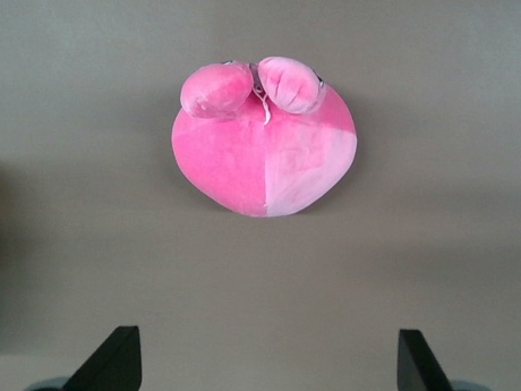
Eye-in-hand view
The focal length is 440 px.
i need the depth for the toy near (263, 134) About 0.367 metres from the camera.
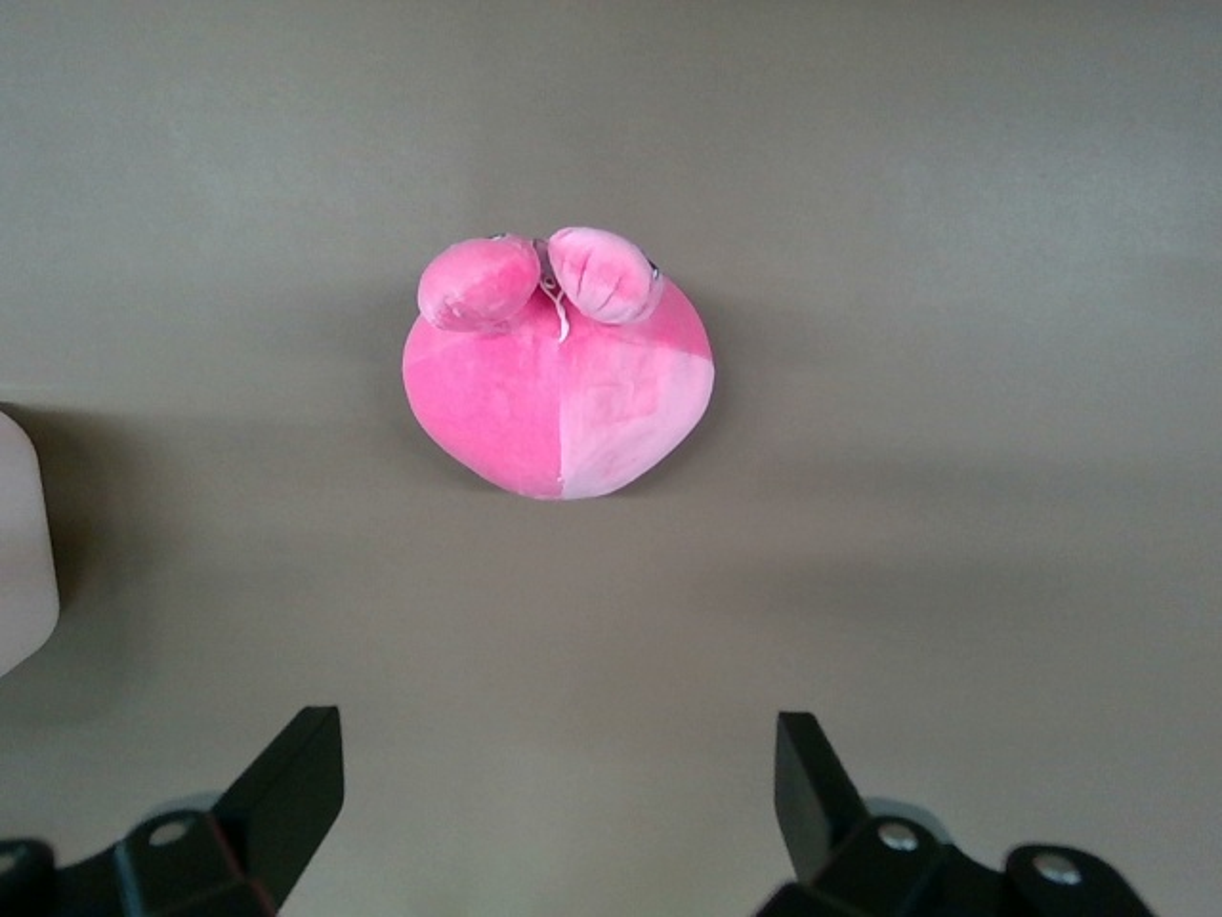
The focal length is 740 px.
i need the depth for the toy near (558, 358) About 0.367 metres from the camera.
